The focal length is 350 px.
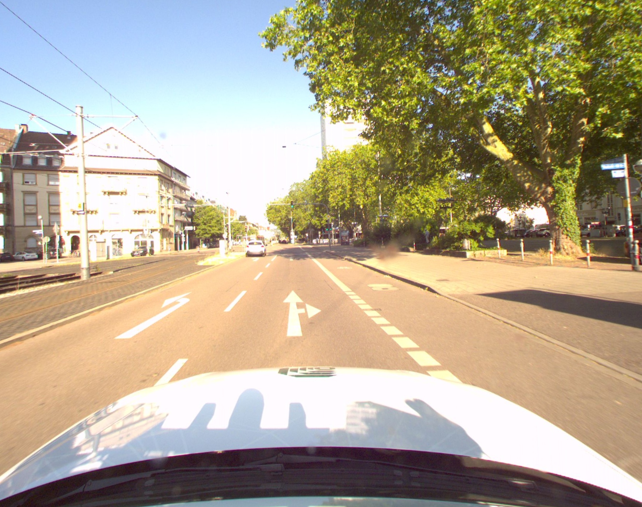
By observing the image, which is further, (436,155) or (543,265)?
(436,155)

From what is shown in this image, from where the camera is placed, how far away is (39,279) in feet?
58.1

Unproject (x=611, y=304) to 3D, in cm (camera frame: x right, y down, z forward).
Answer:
(545, 92, 698)

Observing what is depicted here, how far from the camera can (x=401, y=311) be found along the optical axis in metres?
7.63

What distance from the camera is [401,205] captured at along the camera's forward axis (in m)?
65.3

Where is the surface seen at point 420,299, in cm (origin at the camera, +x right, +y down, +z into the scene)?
(252, 115, 916)

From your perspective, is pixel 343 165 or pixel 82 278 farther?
pixel 343 165

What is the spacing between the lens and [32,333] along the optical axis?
222 inches

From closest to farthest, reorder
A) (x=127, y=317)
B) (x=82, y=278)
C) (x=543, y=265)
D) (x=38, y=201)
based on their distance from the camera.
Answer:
(x=127, y=317) → (x=543, y=265) → (x=82, y=278) → (x=38, y=201)

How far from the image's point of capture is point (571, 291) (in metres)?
8.65

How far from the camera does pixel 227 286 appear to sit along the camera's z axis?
12034 mm

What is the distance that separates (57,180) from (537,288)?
7351cm

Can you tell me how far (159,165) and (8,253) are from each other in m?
29.3

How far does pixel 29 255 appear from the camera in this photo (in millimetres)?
52510

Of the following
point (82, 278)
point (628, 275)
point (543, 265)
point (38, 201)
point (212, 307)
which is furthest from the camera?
point (38, 201)

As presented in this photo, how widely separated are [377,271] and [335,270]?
2641 mm

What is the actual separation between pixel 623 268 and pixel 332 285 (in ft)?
31.0

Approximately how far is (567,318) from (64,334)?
8754mm

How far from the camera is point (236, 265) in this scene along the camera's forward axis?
2298cm

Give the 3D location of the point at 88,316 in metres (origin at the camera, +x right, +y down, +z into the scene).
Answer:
(-4.85, 1.28, 7.08)

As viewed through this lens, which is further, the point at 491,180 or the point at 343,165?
the point at 343,165

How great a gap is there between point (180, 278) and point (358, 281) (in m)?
7.26

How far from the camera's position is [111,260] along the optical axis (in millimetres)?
33603
